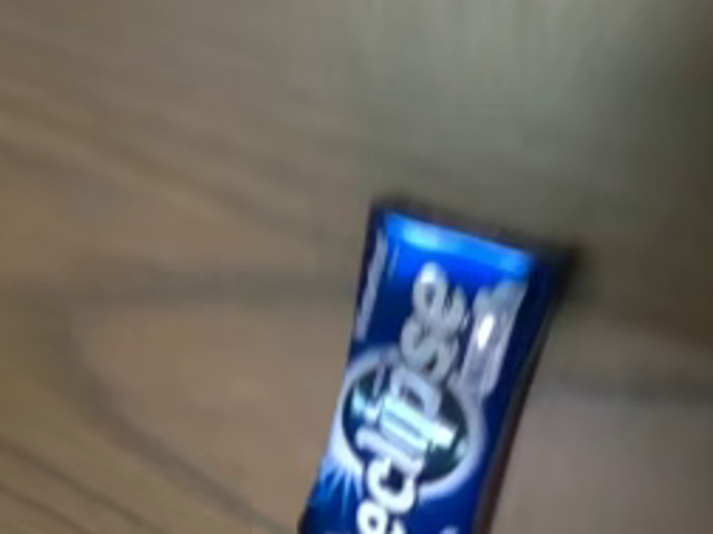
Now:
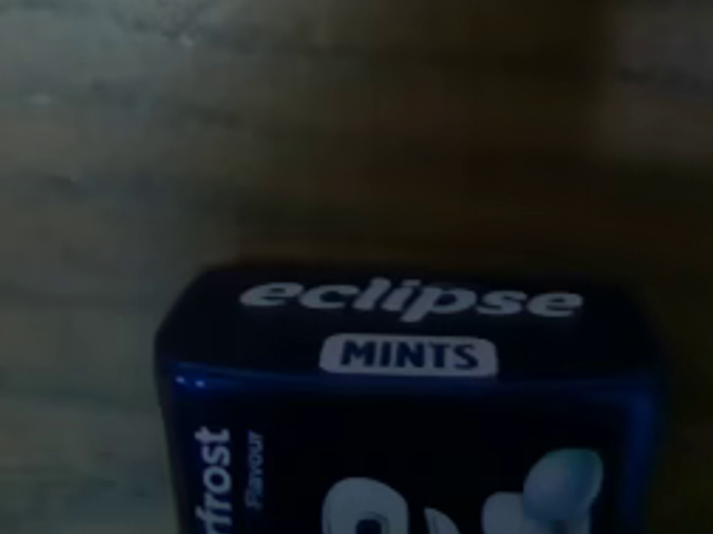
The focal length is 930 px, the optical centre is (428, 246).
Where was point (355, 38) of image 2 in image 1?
[478, 139]
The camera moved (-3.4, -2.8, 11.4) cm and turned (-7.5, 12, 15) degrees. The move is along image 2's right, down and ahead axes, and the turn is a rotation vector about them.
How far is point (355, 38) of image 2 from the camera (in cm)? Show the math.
In image 1: (478, 139)
Lens distortion: small
Without the rotation = (478, 139) rotated by (7.5, -12, -15) degrees = (236, 28)
Parallax in x = 236 - 355 = -119 px
Pixels from centre = 236 - 428 = -192 px
Depth = (focal length * move right - pixels from centre * move ahead) / parallax = (930 * (-3.4) - (-192) * 11.4) / (-119) = (-3162 - (-2188.8)) / (-119) = -973.2 / (-119) = 8.2 cm
